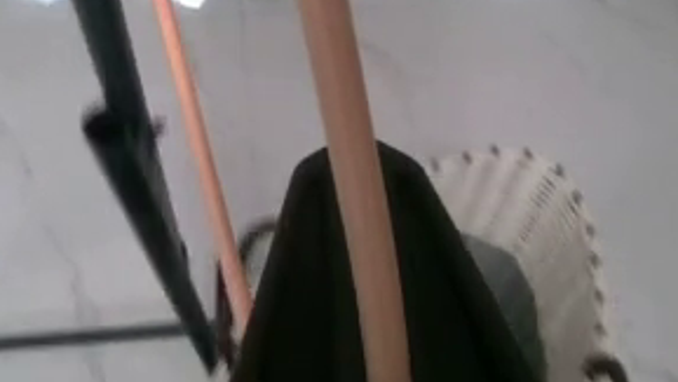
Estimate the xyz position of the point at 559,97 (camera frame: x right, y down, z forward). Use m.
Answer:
(0.365, -0.157, 1.293)

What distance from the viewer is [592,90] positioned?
4.277ft

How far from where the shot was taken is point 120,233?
1.135 metres

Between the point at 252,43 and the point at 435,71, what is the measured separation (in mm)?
316

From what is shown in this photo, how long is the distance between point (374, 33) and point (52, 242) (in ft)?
2.096

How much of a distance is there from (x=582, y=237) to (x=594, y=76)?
68.7 centimetres

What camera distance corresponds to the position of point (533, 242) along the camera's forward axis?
2.599ft

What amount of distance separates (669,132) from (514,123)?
25.7cm

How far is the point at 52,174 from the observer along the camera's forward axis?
1.165 metres

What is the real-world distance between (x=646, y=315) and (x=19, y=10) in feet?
3.707

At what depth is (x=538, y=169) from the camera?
0.746 metres

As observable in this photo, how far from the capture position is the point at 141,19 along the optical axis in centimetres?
129.2

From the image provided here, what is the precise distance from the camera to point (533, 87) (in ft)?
4.261

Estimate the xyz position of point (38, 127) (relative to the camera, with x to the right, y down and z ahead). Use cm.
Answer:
(-48.7, -10.2, 119.5)

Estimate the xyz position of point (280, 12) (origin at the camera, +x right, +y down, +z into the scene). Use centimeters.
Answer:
(-10.6, -31.4, 133.0)

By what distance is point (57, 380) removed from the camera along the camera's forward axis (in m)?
1.034

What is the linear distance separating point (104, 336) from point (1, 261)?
0.202 m

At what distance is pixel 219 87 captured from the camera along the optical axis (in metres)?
1.258
